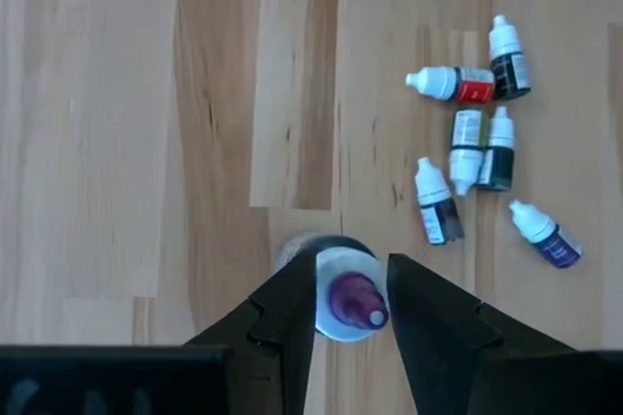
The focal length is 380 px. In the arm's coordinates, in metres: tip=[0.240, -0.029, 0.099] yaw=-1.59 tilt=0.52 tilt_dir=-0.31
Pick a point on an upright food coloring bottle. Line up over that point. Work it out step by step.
Upright food coloring bottle: pixel (350, 303)
Where the gripper would land: (359, 273)
Error right in the picture ≈ -0.004 m
Error up in the picture ≈ -0.008 m
Picture right, in the arm's axes = (cos(yaw), sin(yaw)) = (cos(-1.59), sin(-1.59)) = (-0.019, -1.000)
Picture up, in the arm's axes = (-sin(yaw), cos(yaw)) = (1.000, -0.019)
Move = error right * picture right + error up * picture up = -0.004 * (-0.019, -1.000) + (-0.008) * (1.000, -0.019) = (-0.008, 0.004) m
Target = tip + move = (0.240, -0.029) + (-0.008, 0.004) = (0.232, -0.025) m
Distance to move = sqrt((-0.008)^2 + 0.004^2) = 0.009 m
Lined up to begin with (within 0.02 m)? 0.009 < 0.02, so yes
